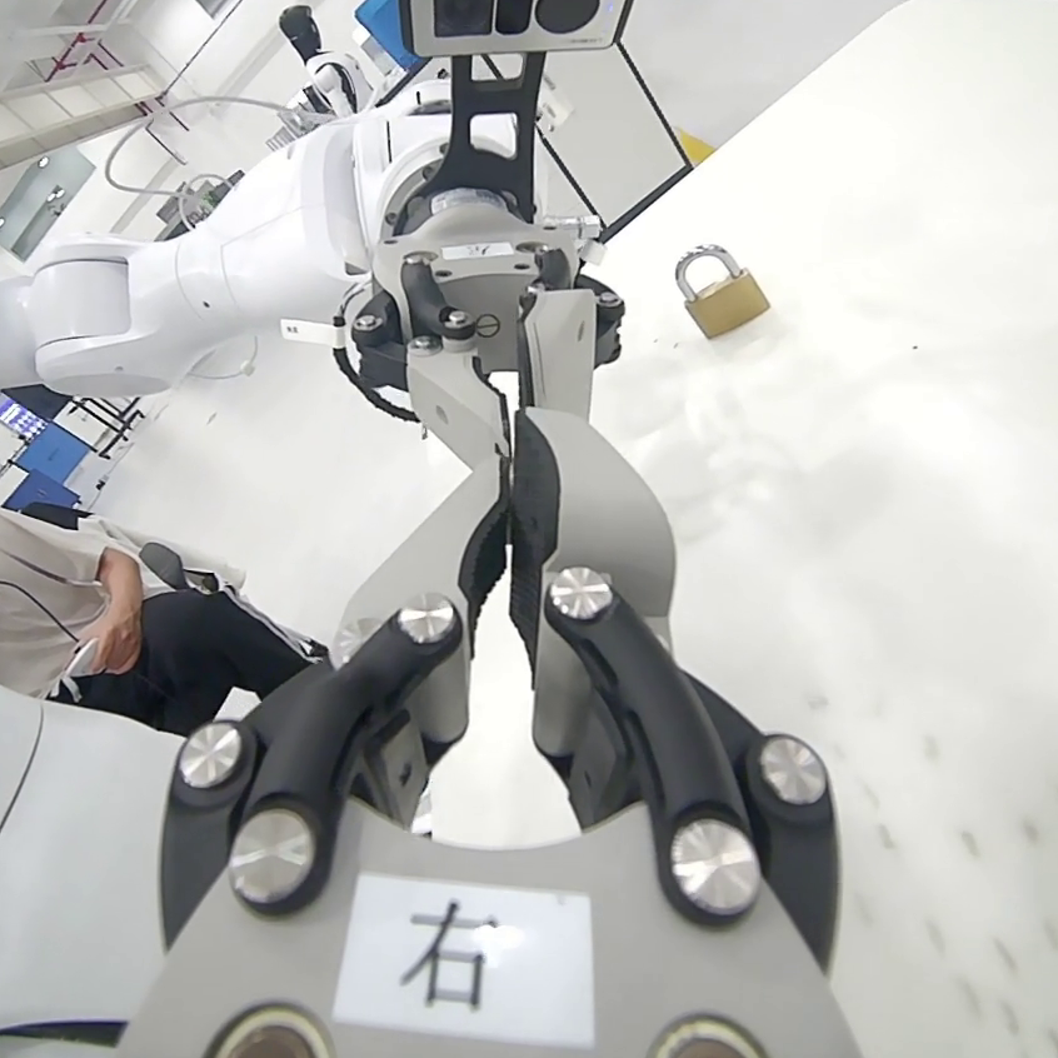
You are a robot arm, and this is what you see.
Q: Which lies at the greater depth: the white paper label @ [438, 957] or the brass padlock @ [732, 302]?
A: The brass padlock
